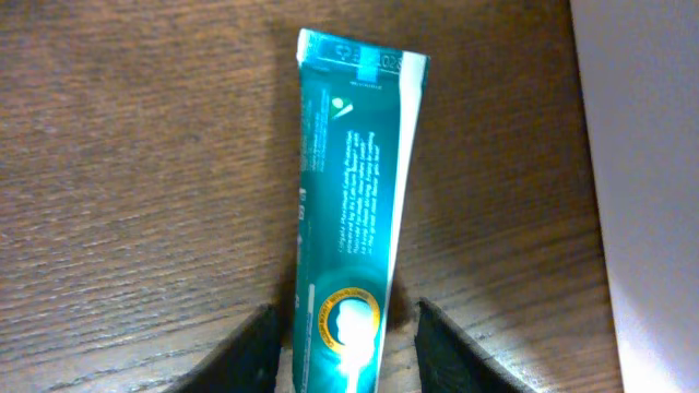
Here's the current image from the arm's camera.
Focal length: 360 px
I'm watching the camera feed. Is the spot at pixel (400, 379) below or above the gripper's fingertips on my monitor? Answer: Below.
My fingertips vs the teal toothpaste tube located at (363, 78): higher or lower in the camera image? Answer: Lower.
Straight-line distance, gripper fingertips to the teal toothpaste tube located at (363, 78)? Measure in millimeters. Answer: About 64 mm.
